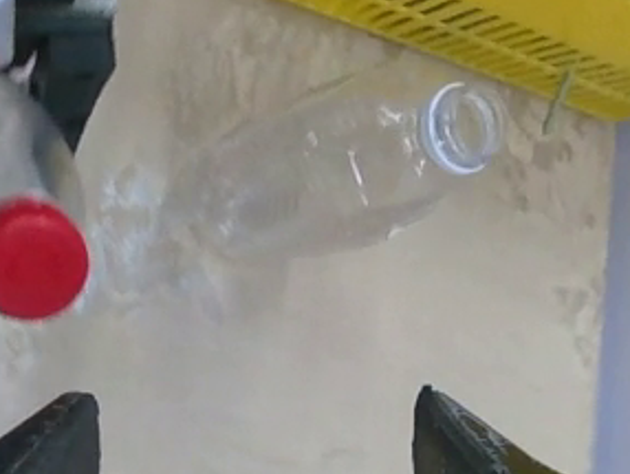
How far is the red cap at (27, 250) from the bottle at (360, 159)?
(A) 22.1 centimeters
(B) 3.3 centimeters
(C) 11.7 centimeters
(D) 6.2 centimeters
(A) 22.1 centimeters
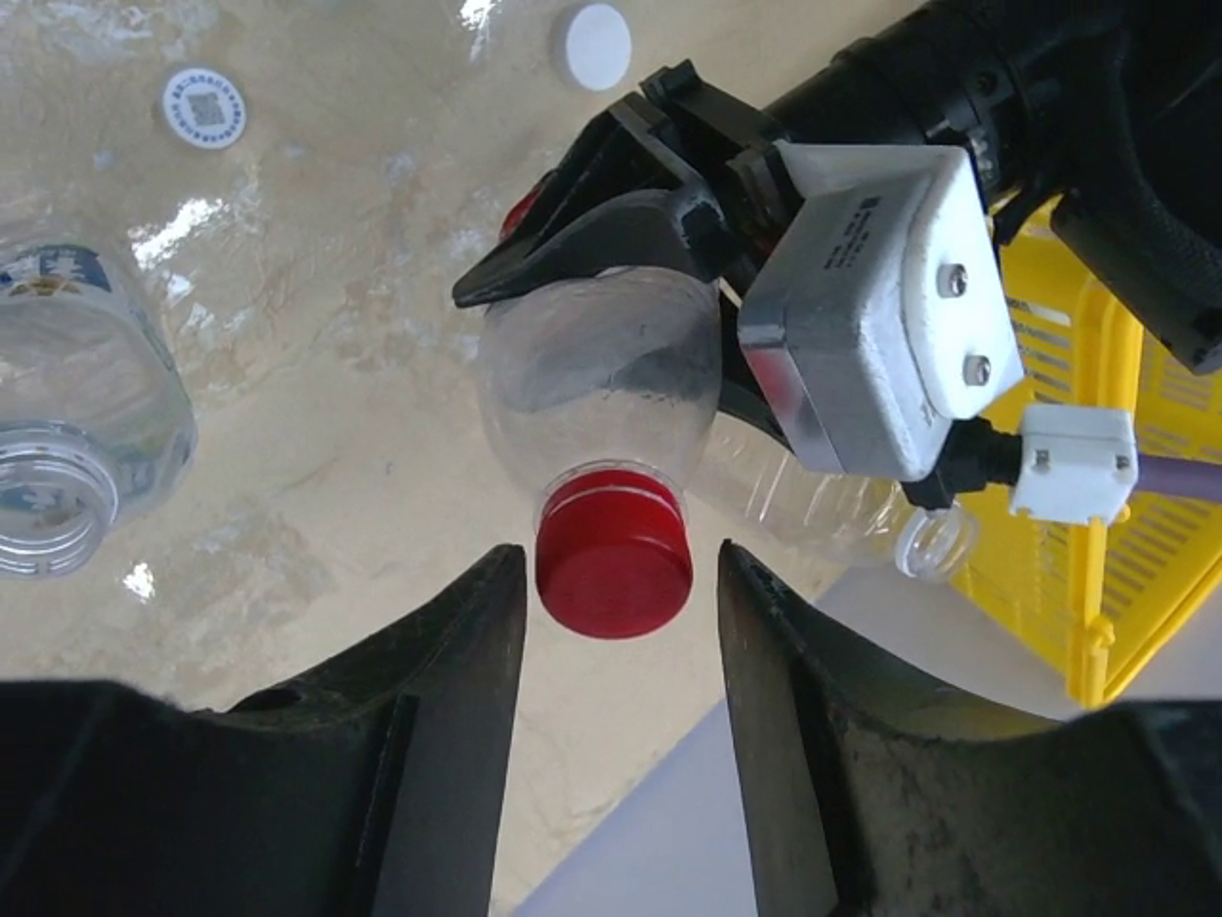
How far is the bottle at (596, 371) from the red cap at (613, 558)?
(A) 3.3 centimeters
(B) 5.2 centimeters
(B) 5.2 centimeters
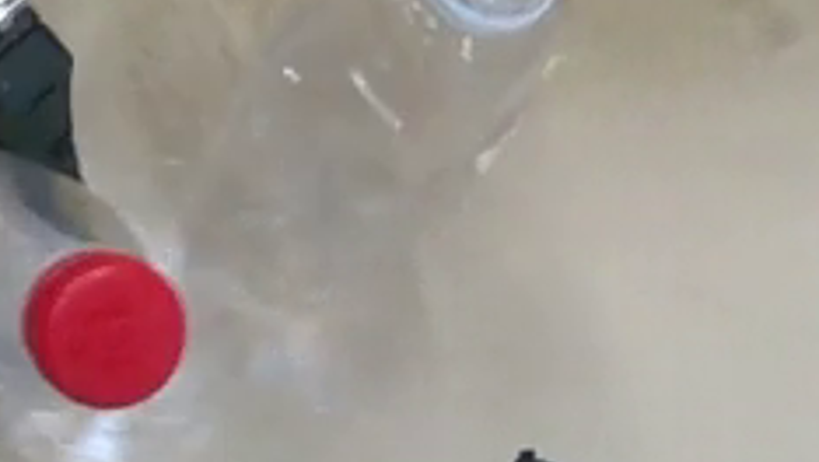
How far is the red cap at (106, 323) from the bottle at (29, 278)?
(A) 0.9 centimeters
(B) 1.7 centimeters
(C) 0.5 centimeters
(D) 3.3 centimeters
(D) 3.3 centimeters
